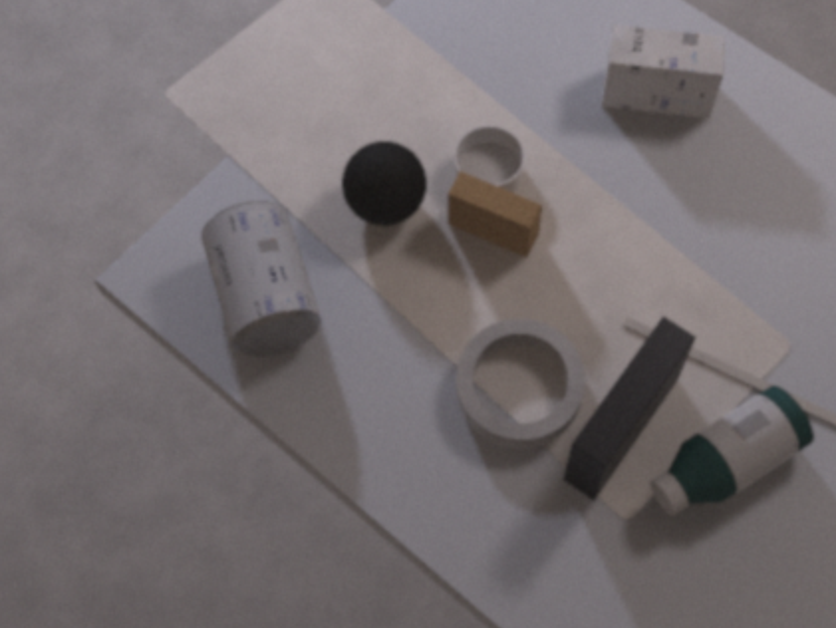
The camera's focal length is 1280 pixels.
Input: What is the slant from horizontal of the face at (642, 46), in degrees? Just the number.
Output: 0
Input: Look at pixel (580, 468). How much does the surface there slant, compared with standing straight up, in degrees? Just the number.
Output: 0
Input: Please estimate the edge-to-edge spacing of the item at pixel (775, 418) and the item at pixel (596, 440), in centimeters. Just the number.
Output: 3
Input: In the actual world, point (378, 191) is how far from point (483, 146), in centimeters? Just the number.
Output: 13
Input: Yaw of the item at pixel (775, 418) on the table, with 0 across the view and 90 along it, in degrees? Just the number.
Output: 31
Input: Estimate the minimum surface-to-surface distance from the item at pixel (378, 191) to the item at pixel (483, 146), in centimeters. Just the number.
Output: 3
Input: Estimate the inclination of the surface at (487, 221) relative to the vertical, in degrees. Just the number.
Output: 1
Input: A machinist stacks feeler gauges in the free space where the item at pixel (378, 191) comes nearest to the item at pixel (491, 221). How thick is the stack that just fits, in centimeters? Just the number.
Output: 2
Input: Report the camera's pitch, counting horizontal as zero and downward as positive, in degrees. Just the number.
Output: 66
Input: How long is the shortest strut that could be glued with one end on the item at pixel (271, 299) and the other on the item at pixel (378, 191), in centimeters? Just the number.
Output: 5
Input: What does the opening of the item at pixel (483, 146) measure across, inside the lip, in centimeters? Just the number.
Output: 6
